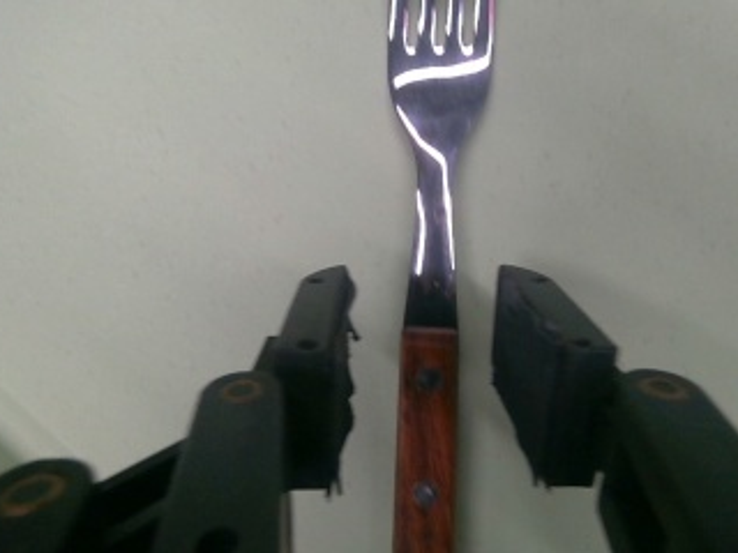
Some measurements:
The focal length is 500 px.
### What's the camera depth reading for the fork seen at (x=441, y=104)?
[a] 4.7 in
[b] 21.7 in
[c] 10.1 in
a

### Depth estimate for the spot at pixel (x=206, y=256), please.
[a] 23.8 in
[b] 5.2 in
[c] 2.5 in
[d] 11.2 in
b

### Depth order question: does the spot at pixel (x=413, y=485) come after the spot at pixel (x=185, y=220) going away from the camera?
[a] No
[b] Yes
a

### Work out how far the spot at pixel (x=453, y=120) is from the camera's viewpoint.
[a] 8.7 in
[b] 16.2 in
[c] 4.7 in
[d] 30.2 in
c

